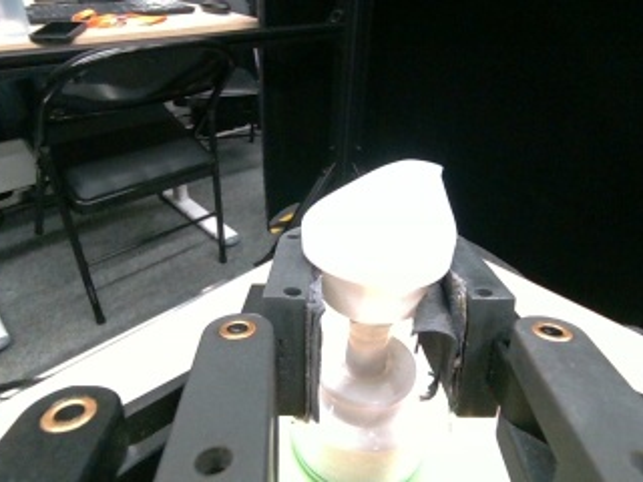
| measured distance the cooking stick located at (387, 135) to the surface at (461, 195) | not visible |
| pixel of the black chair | (137, 151) |
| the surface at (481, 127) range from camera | 1.19m |
